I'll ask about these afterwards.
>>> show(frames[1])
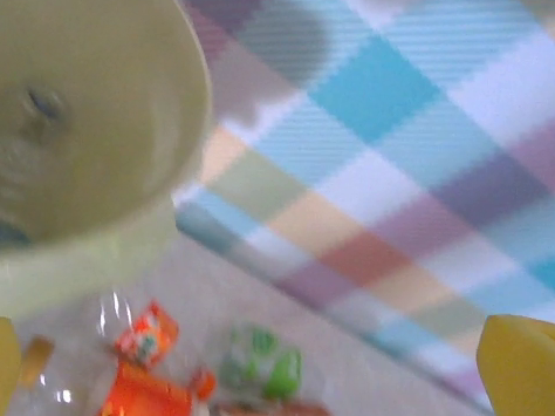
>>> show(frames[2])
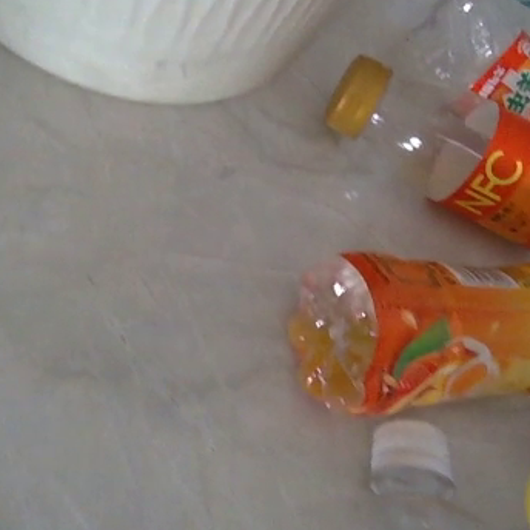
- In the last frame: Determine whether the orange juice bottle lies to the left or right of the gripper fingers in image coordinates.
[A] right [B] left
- A
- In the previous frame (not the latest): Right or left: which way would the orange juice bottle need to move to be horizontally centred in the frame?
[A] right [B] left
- A
